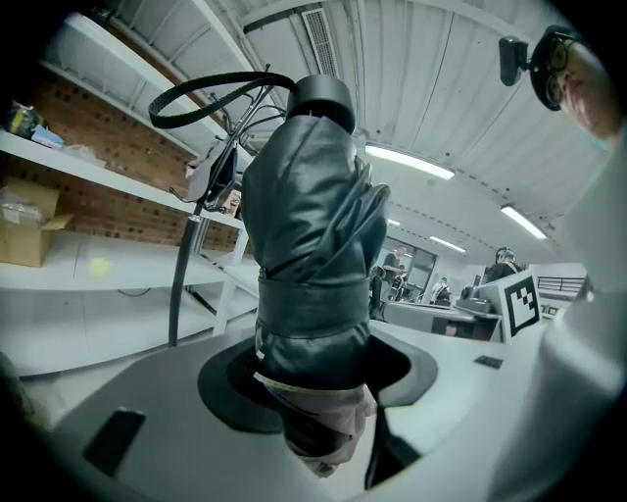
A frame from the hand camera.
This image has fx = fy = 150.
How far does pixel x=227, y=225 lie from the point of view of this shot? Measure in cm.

162.5 centimetres

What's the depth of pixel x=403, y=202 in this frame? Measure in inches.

132.6 inches

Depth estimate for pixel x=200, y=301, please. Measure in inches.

48.7 inches

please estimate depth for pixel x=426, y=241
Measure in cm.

429.7 centimetres

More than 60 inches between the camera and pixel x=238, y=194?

no

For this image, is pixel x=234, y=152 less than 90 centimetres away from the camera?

yes

